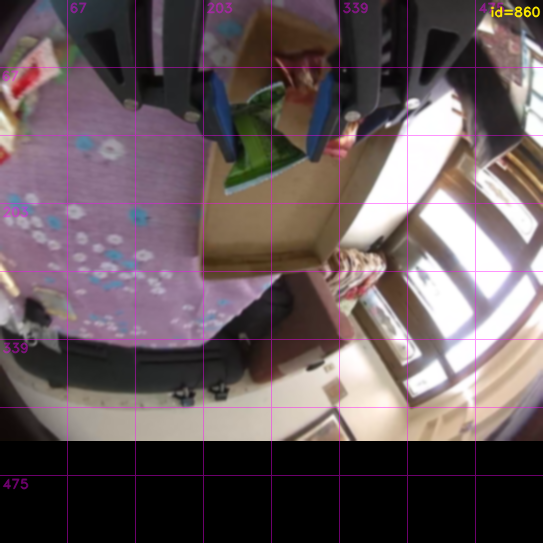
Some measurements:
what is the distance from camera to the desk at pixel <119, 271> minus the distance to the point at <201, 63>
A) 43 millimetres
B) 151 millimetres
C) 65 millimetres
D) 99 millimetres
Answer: D
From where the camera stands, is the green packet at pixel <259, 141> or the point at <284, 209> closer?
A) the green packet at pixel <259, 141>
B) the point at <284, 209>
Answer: A
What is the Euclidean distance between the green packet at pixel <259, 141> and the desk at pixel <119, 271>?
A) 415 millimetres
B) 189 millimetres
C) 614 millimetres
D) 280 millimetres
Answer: D
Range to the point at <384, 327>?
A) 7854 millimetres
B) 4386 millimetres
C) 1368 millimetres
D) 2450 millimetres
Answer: D
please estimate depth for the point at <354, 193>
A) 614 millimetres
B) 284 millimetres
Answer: B
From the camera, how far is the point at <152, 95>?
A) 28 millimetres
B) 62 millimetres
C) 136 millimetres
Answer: B
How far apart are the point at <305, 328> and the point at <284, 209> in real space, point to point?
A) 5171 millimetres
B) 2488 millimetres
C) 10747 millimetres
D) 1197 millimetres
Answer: D
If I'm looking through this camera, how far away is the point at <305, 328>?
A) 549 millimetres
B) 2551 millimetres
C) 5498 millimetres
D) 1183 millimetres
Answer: D
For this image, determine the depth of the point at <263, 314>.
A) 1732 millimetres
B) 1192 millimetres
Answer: B
